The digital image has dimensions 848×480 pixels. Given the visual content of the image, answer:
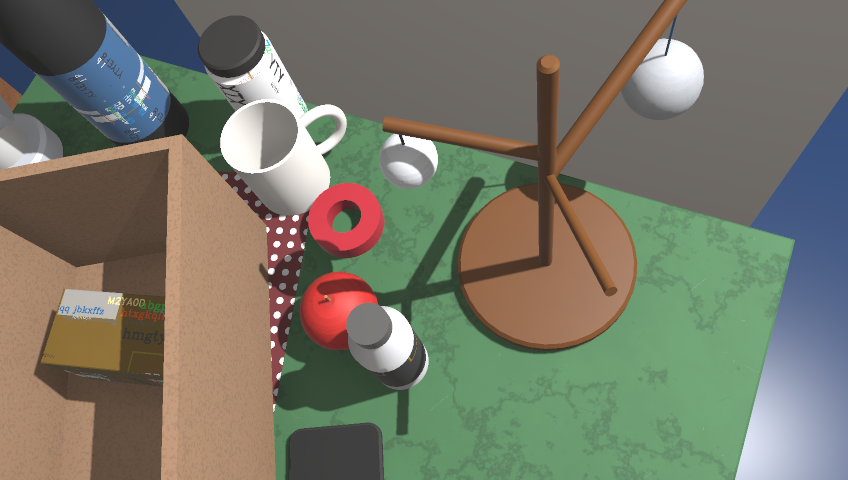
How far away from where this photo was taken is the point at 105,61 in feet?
1.936

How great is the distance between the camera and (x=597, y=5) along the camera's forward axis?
0.651 m

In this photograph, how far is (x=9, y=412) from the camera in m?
0.555

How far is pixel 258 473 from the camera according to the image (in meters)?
0.542

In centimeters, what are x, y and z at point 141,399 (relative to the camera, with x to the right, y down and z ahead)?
(-24.8, 14.0, 61.6)

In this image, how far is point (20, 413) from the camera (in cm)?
56.7

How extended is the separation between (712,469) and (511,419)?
154 mm

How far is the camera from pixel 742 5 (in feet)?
1.917

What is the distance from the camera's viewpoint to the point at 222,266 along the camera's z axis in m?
0.541

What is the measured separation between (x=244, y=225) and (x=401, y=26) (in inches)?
13.13

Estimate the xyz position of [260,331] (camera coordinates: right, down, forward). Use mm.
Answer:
(-140, 78, 600)

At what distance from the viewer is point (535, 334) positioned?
573 mm

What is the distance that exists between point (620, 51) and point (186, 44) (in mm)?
1393

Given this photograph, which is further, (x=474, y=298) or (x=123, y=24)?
(x=123, y=24)

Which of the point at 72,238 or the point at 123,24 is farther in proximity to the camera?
the point at 123,24

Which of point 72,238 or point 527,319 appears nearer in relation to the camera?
point 527,319

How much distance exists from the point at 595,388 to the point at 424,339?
14.6 cm
